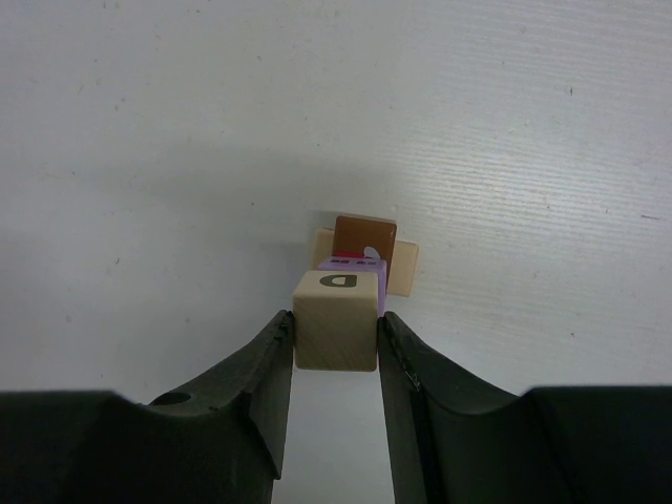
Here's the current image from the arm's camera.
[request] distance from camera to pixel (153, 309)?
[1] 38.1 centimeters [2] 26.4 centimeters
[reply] 2
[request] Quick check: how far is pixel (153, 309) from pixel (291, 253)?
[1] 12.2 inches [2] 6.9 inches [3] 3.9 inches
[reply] 3
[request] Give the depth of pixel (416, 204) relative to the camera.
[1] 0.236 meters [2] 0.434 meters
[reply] 1
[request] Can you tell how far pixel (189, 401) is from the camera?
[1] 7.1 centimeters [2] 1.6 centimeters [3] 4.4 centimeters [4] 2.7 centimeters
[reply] 1
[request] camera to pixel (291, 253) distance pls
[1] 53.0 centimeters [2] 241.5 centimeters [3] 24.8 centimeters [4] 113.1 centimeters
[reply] 3
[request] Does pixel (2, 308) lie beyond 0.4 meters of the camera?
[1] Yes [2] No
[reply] 2
